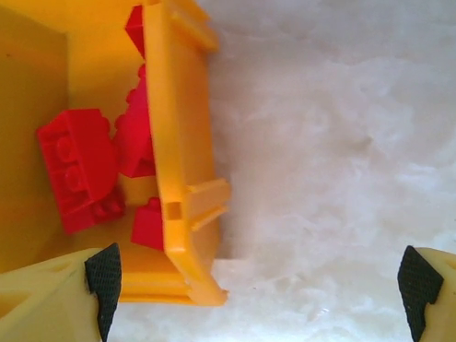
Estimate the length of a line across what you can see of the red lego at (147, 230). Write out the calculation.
Physical span ≈ 2.2 cm
Edges: (147, 203), (147, 246)
Span in pixels = 246 - 203 = 43 px
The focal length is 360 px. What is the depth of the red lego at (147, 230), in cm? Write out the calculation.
Depth = focal length · physical span / span in pixels = 360 · 2.2 / 43 = 18.4 cm
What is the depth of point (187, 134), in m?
0.180
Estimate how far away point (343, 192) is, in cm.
20.4
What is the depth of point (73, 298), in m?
0.075
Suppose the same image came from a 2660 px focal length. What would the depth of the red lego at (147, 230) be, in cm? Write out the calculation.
Depth = focal length · physical span / span in pixels = 2660 · 2.2 / 43 = 136.1 cm
